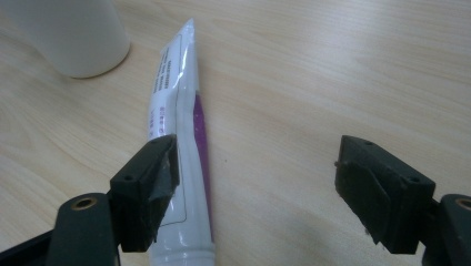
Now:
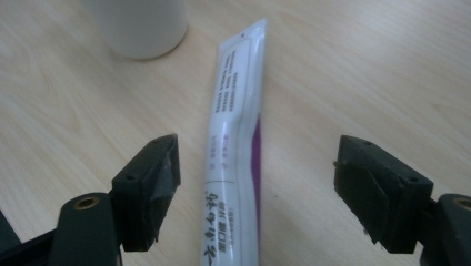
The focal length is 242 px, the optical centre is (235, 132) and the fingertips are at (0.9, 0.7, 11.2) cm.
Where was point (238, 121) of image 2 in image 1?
[174, 96]
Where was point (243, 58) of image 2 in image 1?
[176, 49]
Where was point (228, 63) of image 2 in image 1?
[163, 57]
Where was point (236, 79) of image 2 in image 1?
[169, 65]
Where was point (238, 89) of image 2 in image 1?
[172, 71]
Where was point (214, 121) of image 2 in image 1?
[152, 100]
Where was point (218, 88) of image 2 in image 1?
[156, 76]
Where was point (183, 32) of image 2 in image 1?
[127, 50]
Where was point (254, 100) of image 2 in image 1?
[189, 77]
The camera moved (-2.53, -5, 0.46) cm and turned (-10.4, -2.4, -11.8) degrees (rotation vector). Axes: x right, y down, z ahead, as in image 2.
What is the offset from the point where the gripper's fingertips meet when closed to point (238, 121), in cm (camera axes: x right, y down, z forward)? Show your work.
Same point in image 1: (174, 96)
Lens distortion: small
Corrected for the turn = (174, 96) rotated by (10.4, 2.4, 11.8) degrees = (195, 39)
Parallax in y = 39 − 121 = -82 px
Pixels from centre = 39 − 132 = -93 px
Depth = (focal length × move down − pixels from centre × move ahead) ÷ parallax = (242 × (-5) − (-93) × 0.46) ÷ (-82) = (-1210 − (-42.78)) ÷ (-82) = -1167.22 ÷ (-82) = 14.2 cm
Right of the camera = (x − centre x) × depth ÷ focal length = (238 − 235) × 14.2 ÷ 242 = 0.2 cm
Down from the camera = (y − centre y) × depth ÷ focal length = (121 − 132) × 14.2 ÷ 242 = -0.6 cm
From the fingertips = (right, down, depth) − fingertips = (0.2, -0.6, 14.2) − (0.9, 0.7, 11.2) = (-0.7, -1.3, 3.0) cm
Between the fingers? no
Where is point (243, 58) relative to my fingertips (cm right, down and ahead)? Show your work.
Same point in image 1: (176, 49)
Lens distortion: small
Corrected for the turn = (176, 49) rotated by (10.4, 2.4, 11.8) degrees = (206, -13)
Parallax in y = -13 − 58 = -71 px
Pixels from centre = -13 − 132 = -145 px
Depth = (focal length × move down − pixels from centre × move ahead) ÷ parallax = (242 × (-5) − (-145) × 0.46) ÷ (-71) = (-1210 − (-66.7)) ÷ (-71) = -1143.3 ÷ (-71) = 16.1 cm
Right of the camera = (x − centre x) × depth ÷ focal length = (243 − 235) × 16.1 ÷ 242 = 0.5 cm
Down from the camera = (y − centre y) × depth ÷ focal length = (58 − 132) × 16.1 ÷ 242 = -4.9 cm
From the fingertips = (right, down, depth) − fingertips = (0.5, -4.9, 16.1) − (0.9, 0.7, 11.2) = (-0.4, -5.6, 4.9) cm
Between the fingers? no
